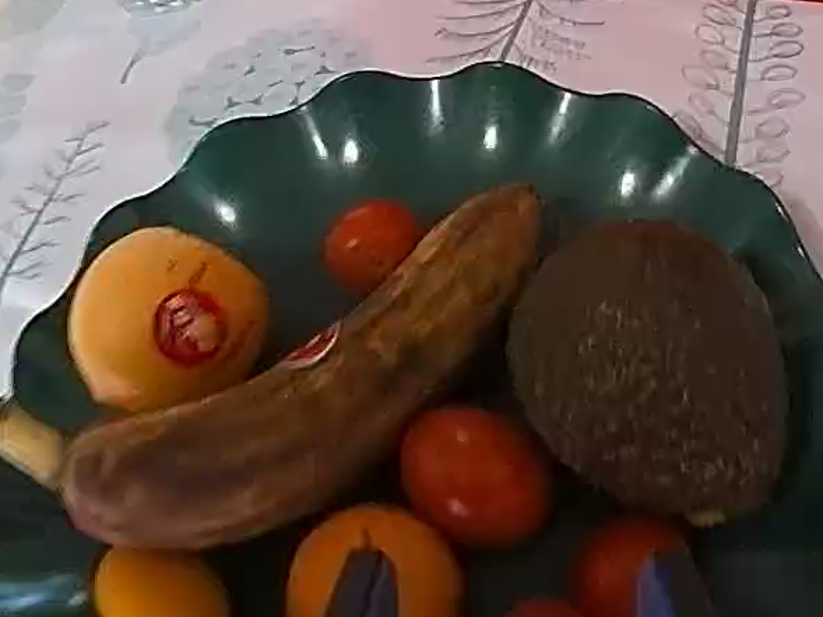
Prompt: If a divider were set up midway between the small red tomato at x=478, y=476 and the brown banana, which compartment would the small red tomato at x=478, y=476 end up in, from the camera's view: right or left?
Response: right

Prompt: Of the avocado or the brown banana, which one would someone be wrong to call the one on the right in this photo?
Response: the brown banana

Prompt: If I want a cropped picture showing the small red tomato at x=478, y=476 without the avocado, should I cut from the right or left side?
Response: right

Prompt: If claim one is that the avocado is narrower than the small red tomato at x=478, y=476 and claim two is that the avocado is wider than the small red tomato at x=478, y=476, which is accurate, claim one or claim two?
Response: claim two

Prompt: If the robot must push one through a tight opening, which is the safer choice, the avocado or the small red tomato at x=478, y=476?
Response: the small red tomato

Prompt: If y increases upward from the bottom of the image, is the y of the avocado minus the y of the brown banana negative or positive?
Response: positive

